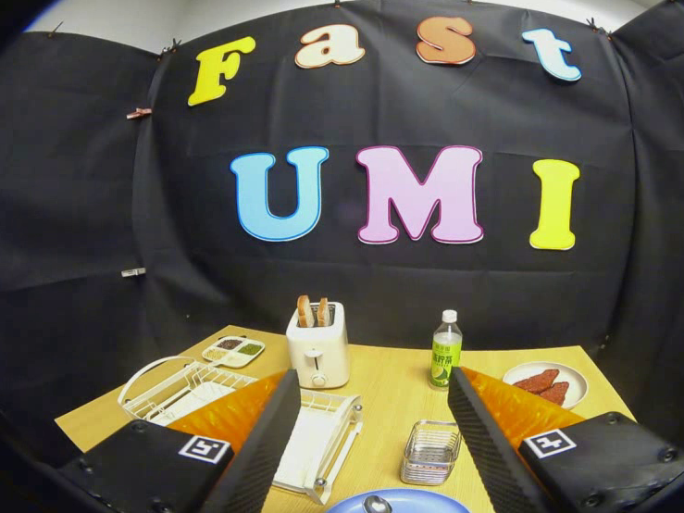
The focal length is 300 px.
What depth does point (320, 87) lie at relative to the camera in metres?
0.785

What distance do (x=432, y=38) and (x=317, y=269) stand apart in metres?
0.914

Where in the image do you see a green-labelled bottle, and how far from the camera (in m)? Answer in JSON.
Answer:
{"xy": [445, 351], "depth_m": 0.541}

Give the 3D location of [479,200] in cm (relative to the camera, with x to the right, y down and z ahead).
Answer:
(36.6, -17.3, 74.0)

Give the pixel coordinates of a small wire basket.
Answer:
[429, 452]

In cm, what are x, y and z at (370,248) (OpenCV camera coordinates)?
(7.8, -2.5, 82.4)

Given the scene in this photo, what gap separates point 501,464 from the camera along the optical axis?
6.0cm

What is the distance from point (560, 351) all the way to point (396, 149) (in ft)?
2.585

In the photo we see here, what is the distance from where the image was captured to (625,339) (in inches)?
24.76

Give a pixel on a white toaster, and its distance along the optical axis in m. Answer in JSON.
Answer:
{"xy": [317, 351], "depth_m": 0.583}

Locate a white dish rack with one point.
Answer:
(322, 441)

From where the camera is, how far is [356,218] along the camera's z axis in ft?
2.691

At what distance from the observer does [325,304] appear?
69.4 cm

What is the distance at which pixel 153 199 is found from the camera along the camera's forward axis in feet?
3.227

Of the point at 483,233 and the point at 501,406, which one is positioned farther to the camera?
the point at 483,233

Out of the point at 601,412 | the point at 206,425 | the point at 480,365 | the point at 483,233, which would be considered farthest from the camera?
the point at 483,233

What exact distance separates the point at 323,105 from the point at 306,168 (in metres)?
0.232

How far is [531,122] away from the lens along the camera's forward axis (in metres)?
0.666

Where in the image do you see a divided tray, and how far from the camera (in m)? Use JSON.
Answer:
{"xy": [235, 351], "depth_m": 0.766}

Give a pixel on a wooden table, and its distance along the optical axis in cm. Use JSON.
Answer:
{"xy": [387, 389], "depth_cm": 60.4}

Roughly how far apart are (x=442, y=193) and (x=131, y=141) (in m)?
1.185

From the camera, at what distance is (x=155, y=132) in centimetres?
95.1

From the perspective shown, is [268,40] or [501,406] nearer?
[501,406]
